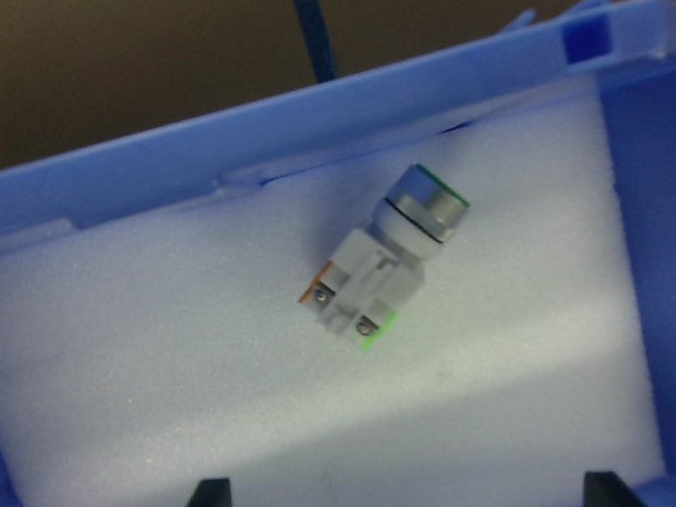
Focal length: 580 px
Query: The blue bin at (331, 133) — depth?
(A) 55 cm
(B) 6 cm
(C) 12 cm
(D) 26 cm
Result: (C)
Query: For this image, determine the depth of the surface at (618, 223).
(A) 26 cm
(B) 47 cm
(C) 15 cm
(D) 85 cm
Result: (A)
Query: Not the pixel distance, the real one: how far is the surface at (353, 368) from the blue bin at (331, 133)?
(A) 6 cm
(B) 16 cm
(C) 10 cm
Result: (B)
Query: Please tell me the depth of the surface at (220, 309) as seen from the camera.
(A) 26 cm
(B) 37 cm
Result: (A)
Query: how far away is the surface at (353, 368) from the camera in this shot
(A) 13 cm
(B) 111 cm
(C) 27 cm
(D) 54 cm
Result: (C)
